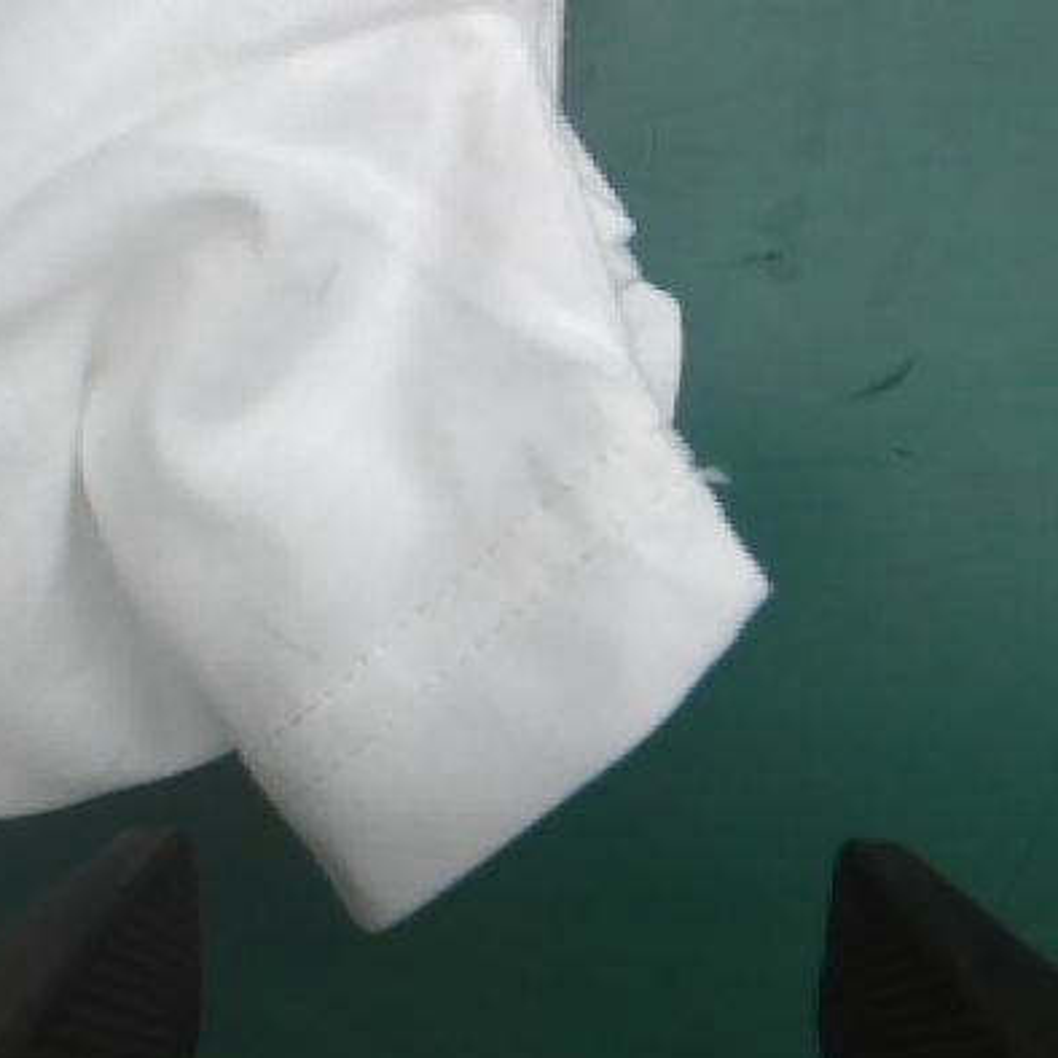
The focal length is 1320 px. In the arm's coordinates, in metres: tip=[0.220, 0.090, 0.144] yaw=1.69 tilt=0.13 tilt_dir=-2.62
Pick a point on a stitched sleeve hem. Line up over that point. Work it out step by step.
Stitched sleeve hem: at (527, 672)
Where the gripper would land: (517, 857)
Gap right in the image: about 0.000 m
Gap up in the image: about 0.019 m
Image right, in the arm's axes = (cos(yaw), sin(yaw)) = (cos(1.69), sin(1.69)) = (-0.119, 0.993)
Image up, in the arm's axes = (-sin(yaw), cos(yaw)) = (-0.993, -0.119)
Move = gap right * image right + gap up * image up = 0.000 * (-0.119, 0.993) + 0.019 * (-0.993, -0.119) = (-0.019, -0.002) m
Target = tip + move = (0.220, 0.090) + (-0.019, -0.002) = (0.201, 0.088) m
Length of the move = sqrt((-0.019)^2 + (-0.002)^2) = 0.019 m
Lined up before moving (within 0.02 m)? 0.019 < 0.02, so yes
